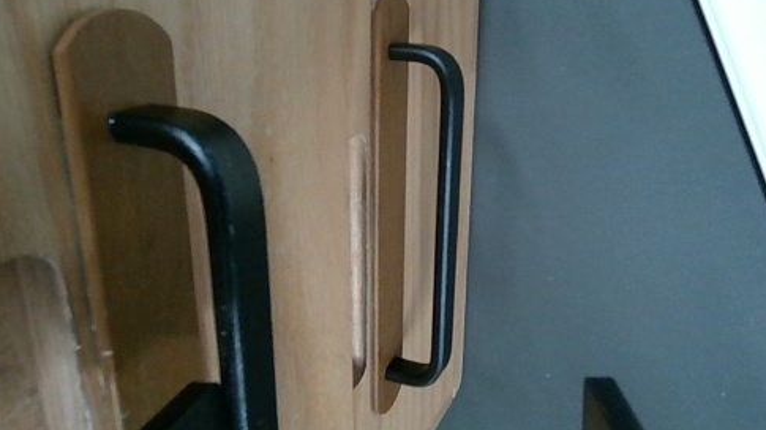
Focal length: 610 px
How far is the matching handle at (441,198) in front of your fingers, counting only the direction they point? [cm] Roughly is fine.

approximately 13 centimetres

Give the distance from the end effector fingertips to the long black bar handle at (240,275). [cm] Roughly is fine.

approximately 5 centimetres

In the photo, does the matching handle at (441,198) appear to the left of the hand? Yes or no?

no

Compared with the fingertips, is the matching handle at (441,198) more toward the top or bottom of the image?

top

